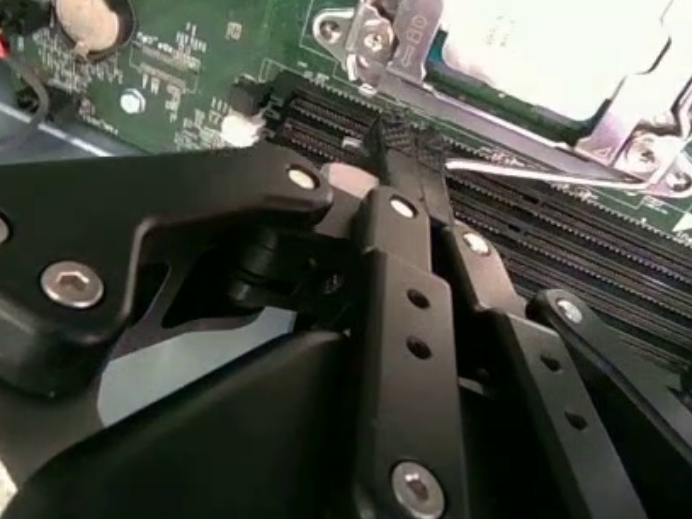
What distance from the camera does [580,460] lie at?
7.8 centimetres

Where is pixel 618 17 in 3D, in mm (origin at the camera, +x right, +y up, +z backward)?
(57, 51, -139)

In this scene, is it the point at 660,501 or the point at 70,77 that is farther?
the point at 70,77

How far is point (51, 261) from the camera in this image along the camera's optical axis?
0.237ft

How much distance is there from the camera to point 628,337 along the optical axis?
0.631 feet

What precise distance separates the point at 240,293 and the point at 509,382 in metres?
0.044

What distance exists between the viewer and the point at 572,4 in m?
0.139

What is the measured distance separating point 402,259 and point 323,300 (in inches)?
0.78

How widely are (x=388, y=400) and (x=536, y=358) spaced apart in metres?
0.031

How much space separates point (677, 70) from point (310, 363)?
4.35 inches

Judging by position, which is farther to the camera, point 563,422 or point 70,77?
point 70,77

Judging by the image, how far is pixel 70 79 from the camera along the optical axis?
20.4cm

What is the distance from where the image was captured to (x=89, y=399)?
73 millimetres

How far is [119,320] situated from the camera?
0.071m

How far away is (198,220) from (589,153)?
10.6cm

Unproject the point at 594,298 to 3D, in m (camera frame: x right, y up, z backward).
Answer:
(0.069, -0.011, -0.189)

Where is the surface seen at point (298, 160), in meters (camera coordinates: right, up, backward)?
(-0.008, 0.017, -0.116)

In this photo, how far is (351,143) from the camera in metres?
0.162

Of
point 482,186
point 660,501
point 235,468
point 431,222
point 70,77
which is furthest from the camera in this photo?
point 70,77

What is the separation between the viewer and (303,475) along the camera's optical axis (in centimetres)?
6.9

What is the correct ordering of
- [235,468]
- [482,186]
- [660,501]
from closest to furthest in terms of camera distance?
[235,468], [660,501], [482,186]

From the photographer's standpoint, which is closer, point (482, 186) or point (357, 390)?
point (357, 390)

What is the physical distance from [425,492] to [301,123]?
5.23 inches
